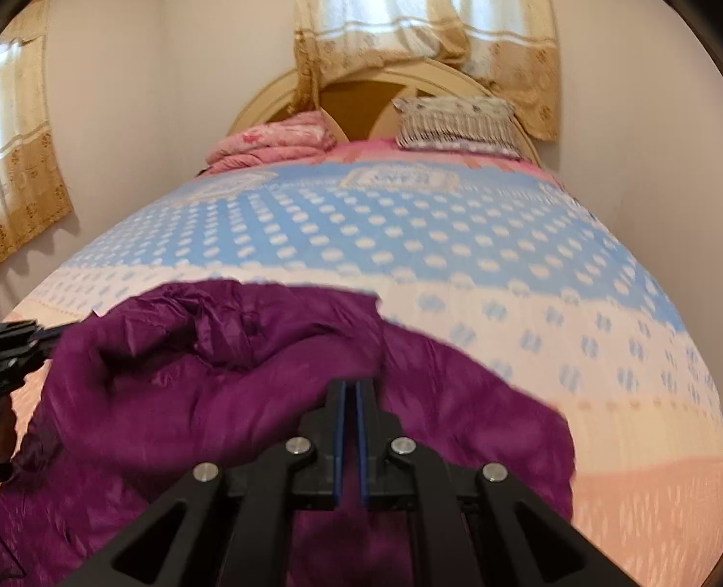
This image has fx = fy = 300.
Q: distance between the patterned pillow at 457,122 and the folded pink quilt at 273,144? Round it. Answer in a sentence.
The Euclidean distance from the patterned pillow at 457,122 to the folded pink quilt at 273,144 measures 83 cm.
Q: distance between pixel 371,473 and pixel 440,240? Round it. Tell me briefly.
The Euclidean distance from pixel 371,473 to pixel 440,240 measures 42 cm.
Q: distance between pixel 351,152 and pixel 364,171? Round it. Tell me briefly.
The Euclidean distance from pixel 351,152 to pixel 364,171 measures 40 cm.
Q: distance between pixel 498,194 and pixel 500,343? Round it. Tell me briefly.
The Euclidean distance from pixel 498,194 to pixel 500,343 measures 51 cm.
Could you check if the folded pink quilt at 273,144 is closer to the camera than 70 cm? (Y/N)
N
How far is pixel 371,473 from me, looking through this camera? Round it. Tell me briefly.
The depth of pixel 371,473 is 6 cm.
